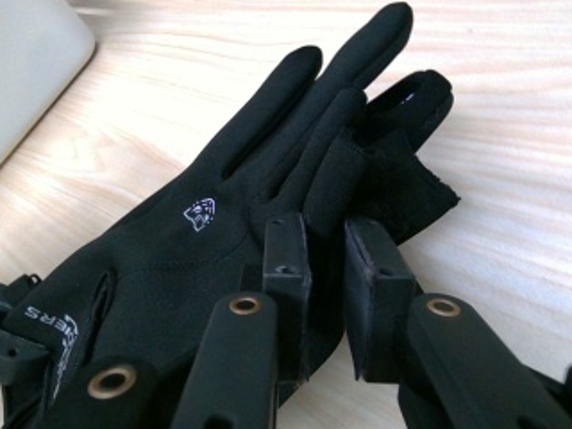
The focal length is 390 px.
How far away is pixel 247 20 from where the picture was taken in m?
0.301

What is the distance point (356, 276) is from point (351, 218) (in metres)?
0.020

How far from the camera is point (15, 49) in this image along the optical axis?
0.315 meters

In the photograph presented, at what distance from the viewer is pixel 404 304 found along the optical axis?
2.86 inches

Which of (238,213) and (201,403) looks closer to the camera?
(201,403)

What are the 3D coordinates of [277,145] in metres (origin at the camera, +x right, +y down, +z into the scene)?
(-0.003, -0.024, 0.136)

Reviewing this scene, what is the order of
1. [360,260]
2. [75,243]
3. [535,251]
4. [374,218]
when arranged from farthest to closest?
[75,243], [535,251], [374,218], [360,260]

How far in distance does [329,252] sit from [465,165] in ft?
0.358

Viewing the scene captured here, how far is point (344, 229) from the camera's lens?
98 millimetres

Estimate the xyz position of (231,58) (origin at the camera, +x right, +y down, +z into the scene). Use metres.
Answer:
(-0.040, -0.116, 0.286)

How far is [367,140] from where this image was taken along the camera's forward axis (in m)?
0.119

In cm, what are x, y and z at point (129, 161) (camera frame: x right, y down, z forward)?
(-11.2, -3.8, 27.6)

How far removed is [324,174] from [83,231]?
0.219 meters

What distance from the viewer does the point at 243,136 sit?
0.147m

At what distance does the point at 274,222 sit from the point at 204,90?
0.211 m

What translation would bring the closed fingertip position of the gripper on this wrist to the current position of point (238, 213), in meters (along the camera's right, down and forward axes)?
(-0.024, -0.007, 0.021)

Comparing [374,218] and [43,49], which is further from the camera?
[43,49]

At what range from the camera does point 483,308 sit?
0.147 meters

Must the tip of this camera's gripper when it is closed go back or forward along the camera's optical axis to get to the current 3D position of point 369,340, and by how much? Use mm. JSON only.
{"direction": "back", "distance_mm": 38}

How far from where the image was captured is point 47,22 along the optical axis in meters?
0.327

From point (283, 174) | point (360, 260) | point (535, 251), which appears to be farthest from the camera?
point (535, 251)

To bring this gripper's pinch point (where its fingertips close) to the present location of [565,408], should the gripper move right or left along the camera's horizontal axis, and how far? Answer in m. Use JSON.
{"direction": "right", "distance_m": 0.032}

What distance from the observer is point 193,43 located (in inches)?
12.39

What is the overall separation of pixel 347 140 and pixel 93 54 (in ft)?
1.227

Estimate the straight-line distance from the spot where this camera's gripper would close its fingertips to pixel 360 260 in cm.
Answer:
3.3

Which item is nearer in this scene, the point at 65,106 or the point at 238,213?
the point at 238,213
